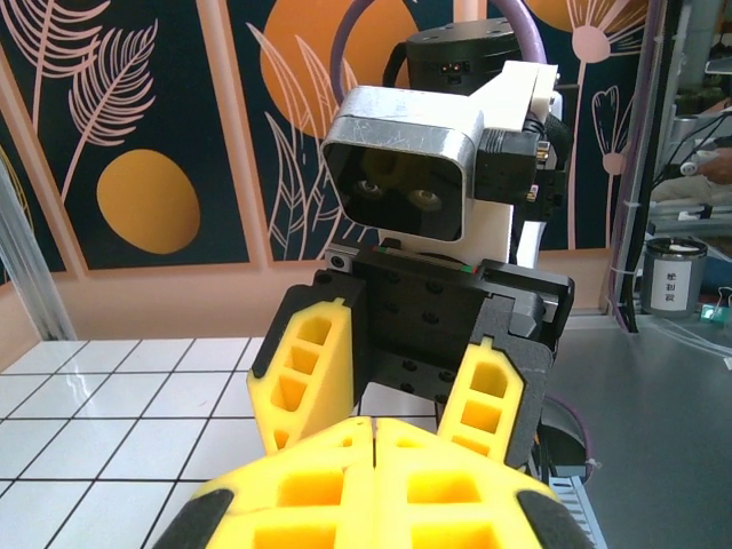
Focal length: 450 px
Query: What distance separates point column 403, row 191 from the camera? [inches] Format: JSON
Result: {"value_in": 5.2}
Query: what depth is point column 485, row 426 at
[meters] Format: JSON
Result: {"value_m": 0.134}
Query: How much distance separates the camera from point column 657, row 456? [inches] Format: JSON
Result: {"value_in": 19.1}
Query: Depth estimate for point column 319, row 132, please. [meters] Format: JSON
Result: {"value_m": 0.681}
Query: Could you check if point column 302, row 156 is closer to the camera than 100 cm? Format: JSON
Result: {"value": true}
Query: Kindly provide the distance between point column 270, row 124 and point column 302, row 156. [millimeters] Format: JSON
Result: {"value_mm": 66}
